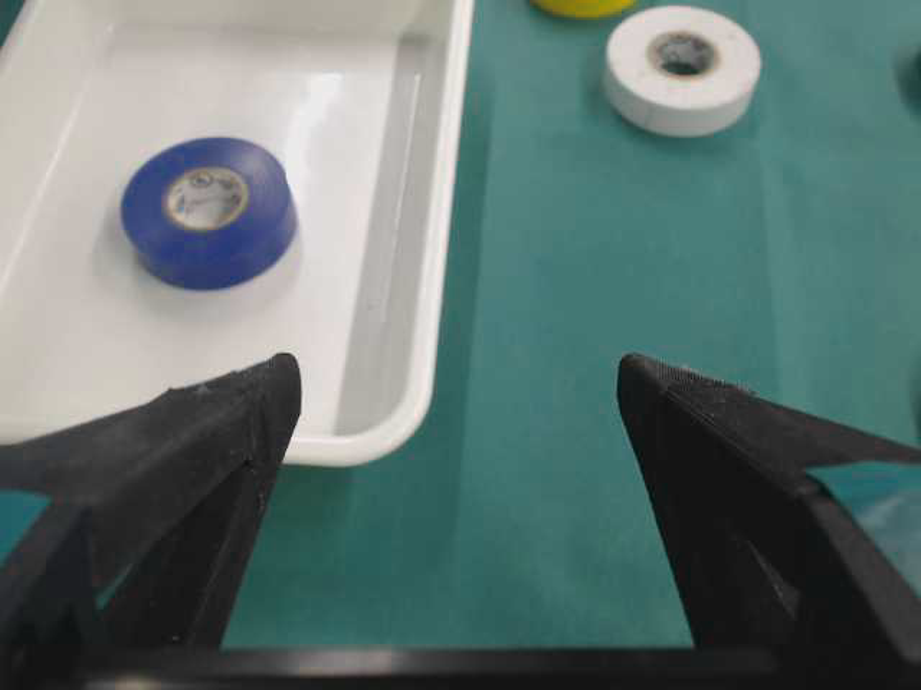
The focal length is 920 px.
the blue tape roll at (209, 219) real width:
7 centimetres
the blue tape roll at (209, 219) depth (from camera):
42 centimetres
